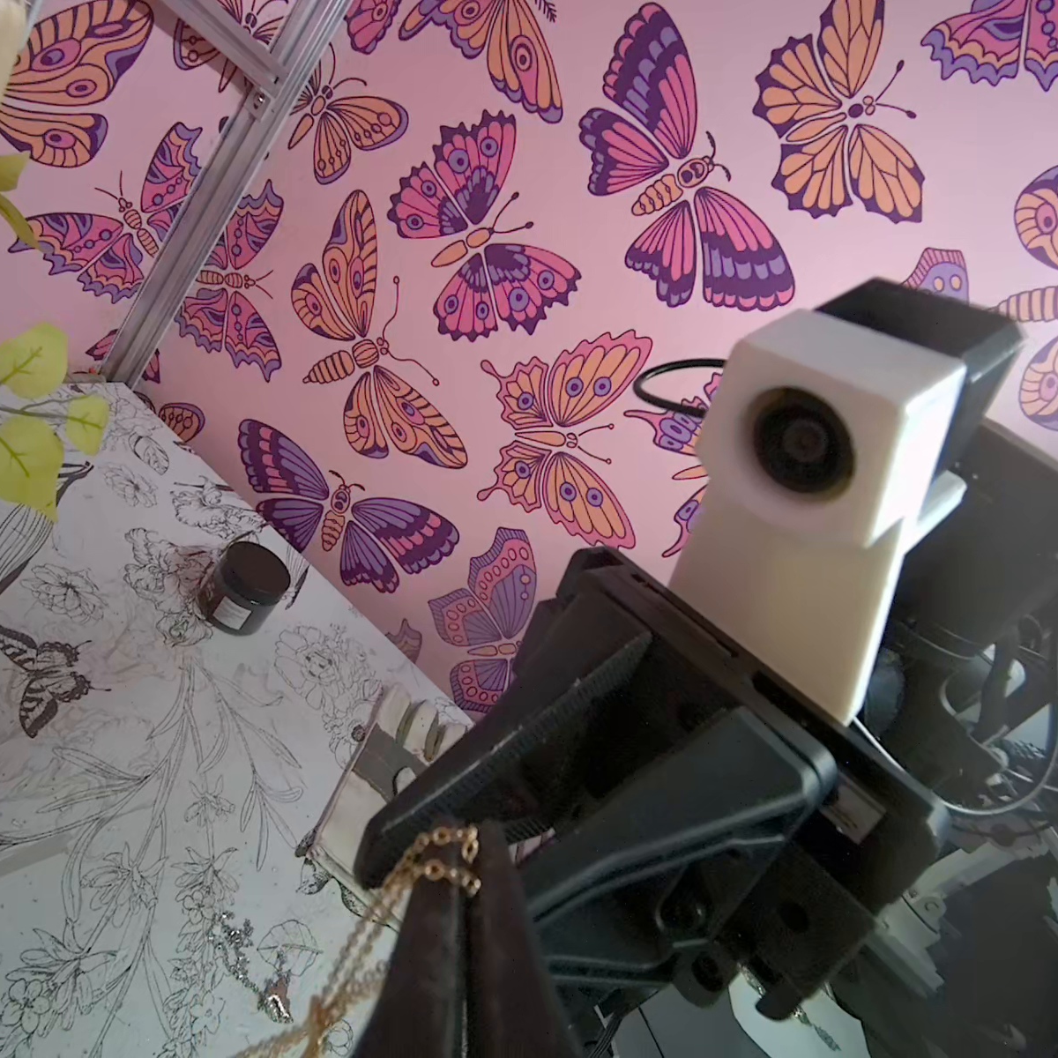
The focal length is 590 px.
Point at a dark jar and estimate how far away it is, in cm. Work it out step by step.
Pixel: (247, 582)
Edges: (213, 566), (271, 610)
Span in the image = √((271 − 213)² + (610 − 566)²) = 73 px
Actual span ≈ 6.6 cm
Distance = focal length × actual span / span in the image = 590 × 6.6 / 73 = 53.3 cm
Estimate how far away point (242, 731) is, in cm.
51.4
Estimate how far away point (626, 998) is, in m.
0.155
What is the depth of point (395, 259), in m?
0.712
